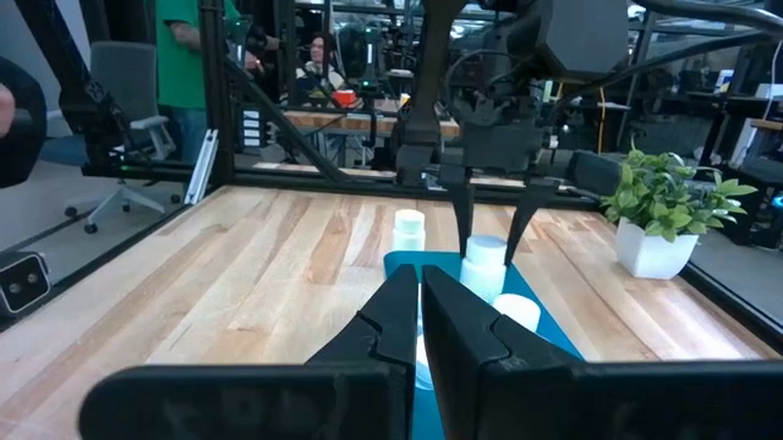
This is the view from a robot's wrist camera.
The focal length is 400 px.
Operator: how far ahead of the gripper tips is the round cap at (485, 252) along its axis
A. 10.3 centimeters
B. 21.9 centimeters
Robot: B. 21.9 centimeters
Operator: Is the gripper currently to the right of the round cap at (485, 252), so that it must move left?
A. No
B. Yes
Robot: A. No
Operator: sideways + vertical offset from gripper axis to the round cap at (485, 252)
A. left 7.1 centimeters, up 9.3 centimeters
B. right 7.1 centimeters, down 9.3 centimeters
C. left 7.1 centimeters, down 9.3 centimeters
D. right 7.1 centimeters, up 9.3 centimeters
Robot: B. right 7.1 centimeters, down 9.3 centimeters
